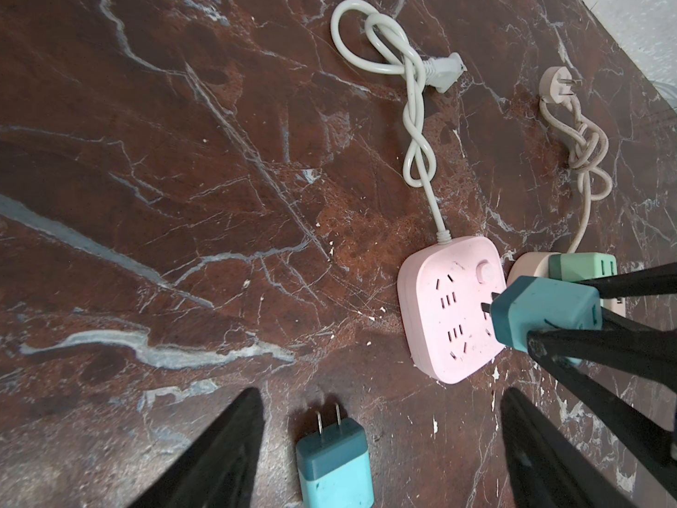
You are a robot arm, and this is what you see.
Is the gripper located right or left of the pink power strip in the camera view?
left

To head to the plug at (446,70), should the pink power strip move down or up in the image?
up

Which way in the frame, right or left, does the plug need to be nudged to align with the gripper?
left

